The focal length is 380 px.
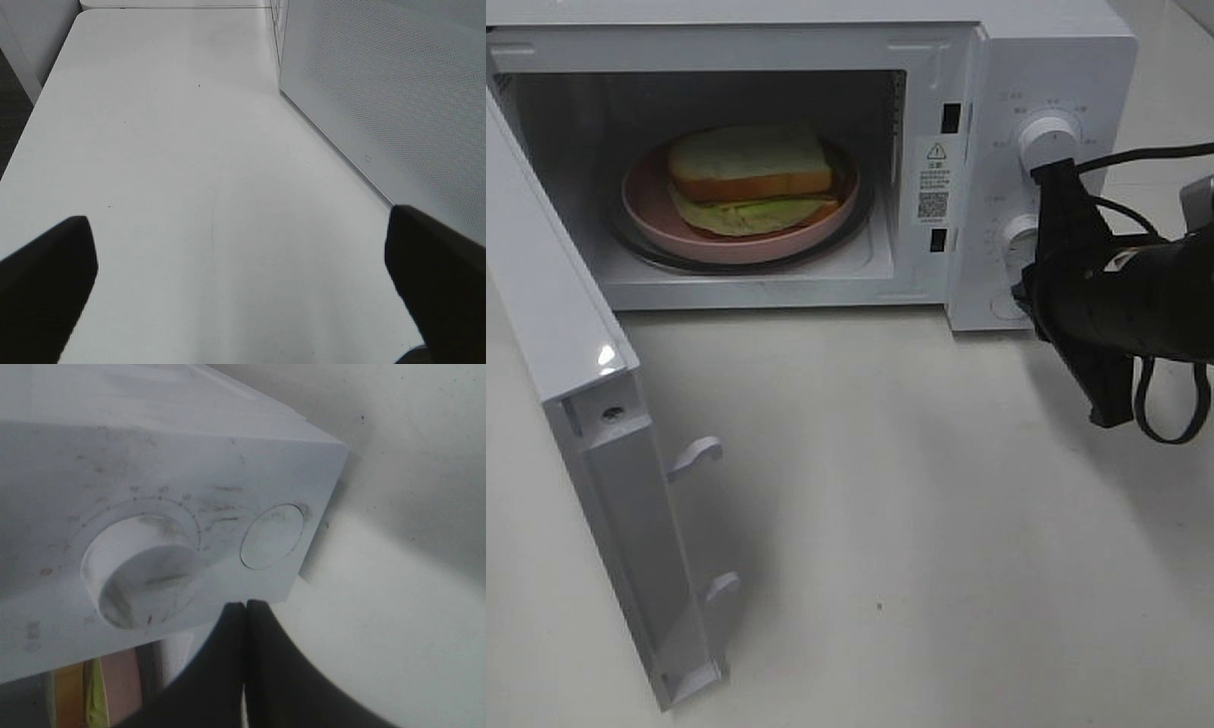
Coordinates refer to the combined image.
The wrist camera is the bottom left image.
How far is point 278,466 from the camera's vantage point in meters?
0.147

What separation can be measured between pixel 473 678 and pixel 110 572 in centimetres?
14.5

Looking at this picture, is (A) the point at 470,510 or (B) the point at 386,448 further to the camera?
(B) the point at 386,448

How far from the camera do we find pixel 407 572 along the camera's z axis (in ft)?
0.559

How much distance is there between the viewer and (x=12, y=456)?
0.093 meters

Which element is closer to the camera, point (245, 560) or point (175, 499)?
point (175, 499)

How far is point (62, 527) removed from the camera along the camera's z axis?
10.9 centimetres

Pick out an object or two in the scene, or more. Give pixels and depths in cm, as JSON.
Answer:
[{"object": "large dial", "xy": [140, 570], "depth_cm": 11.4}, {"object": "smaller round button", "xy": [273, 534], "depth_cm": 16.7}]

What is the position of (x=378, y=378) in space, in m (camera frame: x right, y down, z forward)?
(0.061, -0.069, 0.172)

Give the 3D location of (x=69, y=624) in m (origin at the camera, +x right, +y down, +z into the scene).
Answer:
(-0.059, 0.032, 0.131)

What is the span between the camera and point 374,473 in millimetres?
178

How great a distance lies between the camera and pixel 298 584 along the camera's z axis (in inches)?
8.88

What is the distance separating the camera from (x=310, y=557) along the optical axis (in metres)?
0.216

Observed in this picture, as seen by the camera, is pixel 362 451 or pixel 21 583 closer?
pixel 21 583

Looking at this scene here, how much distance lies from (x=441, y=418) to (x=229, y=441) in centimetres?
8.8

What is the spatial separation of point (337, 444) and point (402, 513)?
43mm

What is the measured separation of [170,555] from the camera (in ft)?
0.387

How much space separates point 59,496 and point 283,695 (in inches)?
3.07
